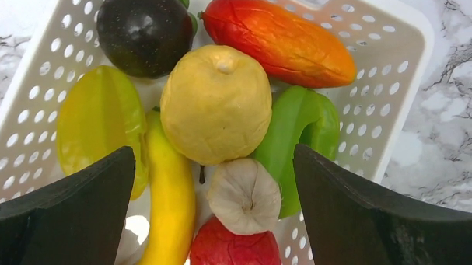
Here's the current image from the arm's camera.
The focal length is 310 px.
### Are your fingers closer to the round yellow fruit at [217, 92] or the green pepper at [305, 116]? Answer in a sentence.
Of the round yellow fruit at [217, 92] and the green pepper at [305, 116], the manipulator's fingertips sit nearer to the round yellow fruit.

### To center the gripper on the white garlic at [244, 200], go left or right? Answer in a sentence.
With respect to the fingers, the white garlic at [244, 200] is located on the right.

